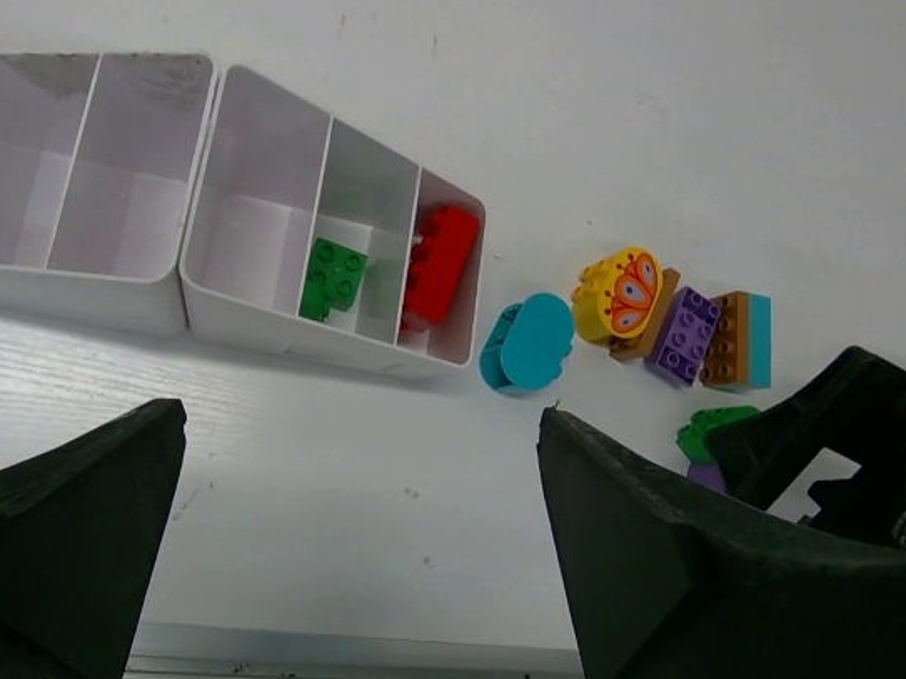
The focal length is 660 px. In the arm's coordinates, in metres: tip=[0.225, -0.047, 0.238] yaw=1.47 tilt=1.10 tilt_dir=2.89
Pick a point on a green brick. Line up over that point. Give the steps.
Green brick: at (708, 419)
Going straight down, the gripper lands at: (254, 450)
Error right in the image ~ 0.294 m
Error up in the image ~ 0.025 m
Image right, in the arm's axes = (cos(yaw), sin(yaw)) = (cos(1.47), sin(1.47)) = (0.101, 0.995)
Image up, in the arm's axes = (-sin(yaw), cos(yaw)) = (-0.995, 0.101)
Move = error right * image right + error up * image up = 0.294 * (0.101, 0.995) + 0.025 * (-0.995, 0.101) = (0.005, 0.295) m
New position = tip + move = (0.225, -0.047) + (0.005, 0.295) = (0.230, 0.248) m
Distance to move = sqrt(0.005**2 + 0.295**2) = 0.295 m
Lined up before moving (within 0.02 m)? 0.295 >= 0.02, so no
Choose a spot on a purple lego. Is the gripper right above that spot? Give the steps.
Purple lego: at (681, 344)
Going straight down, the gripper lands at: (254, 450)
Error right in the image ~ 0.273 m
Error up in the image ~ 0.074 m
Image right, in the arm's axes = (cos(yaw), sin(yaw)) = (cos(1.47), sin(1.47)) = (0.101, 0.995)
Image up, in the arm's axes = (-sin(yaw), cos(yaw)) = (-0.995, 0.101)
Move = error right * image right + error up * image up = 0.273 * (0.101, 0.995) + 0.074 * (-0.995, 0.101) = (-0.046, 0.279) m
New position = tip + move = (0.225, -0.047) + (-0.046, 0.279) = (0.179, 0.232) m
Distance to move = sqrt((-0.046)**2 + 0.279**2) = 0.283 m
Lined up (within 0.02 m)? 0.283 >= 0.02, so no
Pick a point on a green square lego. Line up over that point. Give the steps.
Green square lego: at (337, 266)
Going straight down, the gripper lands at: (254, 450)
Error right in the image ~ 0.040 m
Error up in the image ~ 0.104 m
Image right, in the arm's axes = (cos(yaw), sin(yaw)) = (cos(1.47), sin(1.47)) = (0.101, 0.995)
Image up, in the arm's axes = (-sin(yaw), cos(yaw)) = (-0.995, 0.101)
Move = error right * image right + error up * image up = 0.040 * (0.101, 0.995) + 0.104 * (-0.995, 0.101) = (-0.099, 0.050) m
New position = tip + move = (0.225, -0.047) + (-0.099, 0.050) = (0.126, 0.003) m
Distance to move = sqrt((-0.099)**2 + 0.050**2) = 0.111 m
Lined up before moving (within 0.02 m)? 0.111 >= 0.02, so no
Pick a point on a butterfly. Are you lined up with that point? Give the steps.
Butterfly: at (634, 294)
Going straight down, the gripper lands at: (254, 450)
Error right in the image ~ 0.231 m
Error up in the image ~ 0.102 m
Image right, in the arm's axes = (cos(yaw), sin(yaw)) = (cos(1.47), sin(1.47)) = (0.101, 0.995)
Image up, in the arm's axes = (-sin(yaw), cos(yaw)) = (-0.995, 0.101)
Move = error right * image right + error up * image up = 0.231 * (0.101, 0.995) + 0.102 * (-0.995, 0.101) = (-0.078, 0.240) m
New position = tip + move = (0.225, -0.047) + (-0.078, 0.240) = (0.147, 0.193) m
Distance to move = sqrt((-0.078)**2 + 0.240**2) = 0.252 m
Lined up (within 0.02 m)? 0.252 >= 0.02, so no
